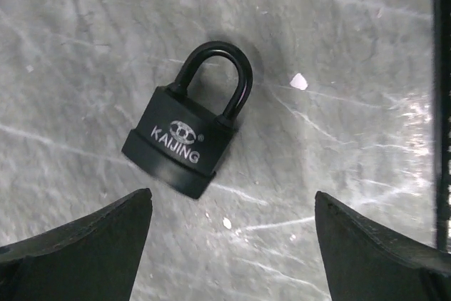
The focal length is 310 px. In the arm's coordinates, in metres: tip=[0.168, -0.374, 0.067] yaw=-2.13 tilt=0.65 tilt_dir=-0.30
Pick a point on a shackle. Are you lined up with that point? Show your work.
Shackle: pixel (217, 48)
Going straight down, the gripper lands at: (251, 166)
Gap right in the image ≈ -0.018 m
Gap up in the image ≈ 0.072 m
Image right, in the arm's axes = (cos(yaw), sin(yaw)) = (cos(-2.13), sin(-2.13)) = (-0.531, -0.848)
Image up, in the arm's axes = (-sin(yaw), cos(yaw)) = (0.848, -0.531)
Move = gap right × image right + gap up × image up = -0.018 × (-0.531, -0.848) + 0.072 × (0.848, -0.531) = (0.071, -0.023) m
New position = tip + move = (0.168, -0.374) + (0.071, -0.023) = (0.239, -0.397) m
Distance to move = √(0.071² + (-0.023)²) = 0.075 m
Lined up (within 0.02 m)? 0.075 ≥ 0.02, so no
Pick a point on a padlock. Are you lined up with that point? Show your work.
Padlock: pixel (179, 139)
Going straight down, the gripper lands at: (251, 166)
Gap right in the image ≈ -0.037 m
Gap up in the image ≈ 0.022 m
Image right, in the arm's axes = (cos(yaw), sin(yaw)) = (cos(-2.13), sin(-2.13)) = (-0.531, -0.848)
Image up, in the arm's axes = (-sin(yaw), cos(yaw)) = (0.848, -0.531)
Move = gap right × image right + gap up × image up = -0.037 × (-0.531, -0.848) + 0.022 × (0.848, -0.531) = (0.038, 0.020) m
New position = tip + move = (0.168, -0.374) + (0.038, 0.020) = (0.206, -0.354) m
Distance to move = √(0.038² + 0.020²) = 0.043 m
Lined up (within 0.02 m)? 0.043 ≥ 0.02, so no
